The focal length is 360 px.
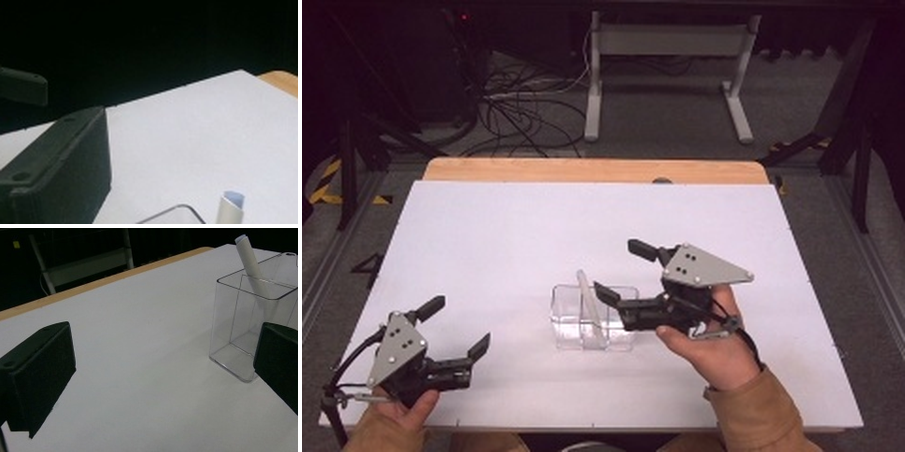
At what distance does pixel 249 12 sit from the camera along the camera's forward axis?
1.257 meters

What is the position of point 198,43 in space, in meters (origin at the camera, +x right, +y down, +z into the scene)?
(0.169, -0.231, 1.195)

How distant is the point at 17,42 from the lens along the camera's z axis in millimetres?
919

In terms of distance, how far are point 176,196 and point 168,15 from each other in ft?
2.693

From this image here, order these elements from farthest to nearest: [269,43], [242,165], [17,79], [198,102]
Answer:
[269,43] > [198,102] > [242,165] > [17,79]

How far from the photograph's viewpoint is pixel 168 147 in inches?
17.85

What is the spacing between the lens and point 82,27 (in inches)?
38.69

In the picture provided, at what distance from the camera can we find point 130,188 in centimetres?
39.1

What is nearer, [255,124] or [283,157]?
[283,157]

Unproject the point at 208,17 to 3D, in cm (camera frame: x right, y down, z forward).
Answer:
(19.9, -31.7, 117.4)

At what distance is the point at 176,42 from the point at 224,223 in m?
1.020

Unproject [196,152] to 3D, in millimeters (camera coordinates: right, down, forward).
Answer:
(60, 50, 441)

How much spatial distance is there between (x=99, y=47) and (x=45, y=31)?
14.9cm

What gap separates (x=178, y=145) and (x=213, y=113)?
0.099 meters

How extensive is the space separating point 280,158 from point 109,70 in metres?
0.732

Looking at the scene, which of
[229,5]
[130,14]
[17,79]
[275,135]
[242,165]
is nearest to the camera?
[17,79]

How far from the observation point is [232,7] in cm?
121.3

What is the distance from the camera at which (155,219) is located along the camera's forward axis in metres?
0.210

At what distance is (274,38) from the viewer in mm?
1385

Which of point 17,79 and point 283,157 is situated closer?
point 17,79

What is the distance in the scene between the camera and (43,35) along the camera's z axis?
0.943 meters

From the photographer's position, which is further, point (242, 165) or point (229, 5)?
point (229, 5)

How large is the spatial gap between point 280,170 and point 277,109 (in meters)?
0.152
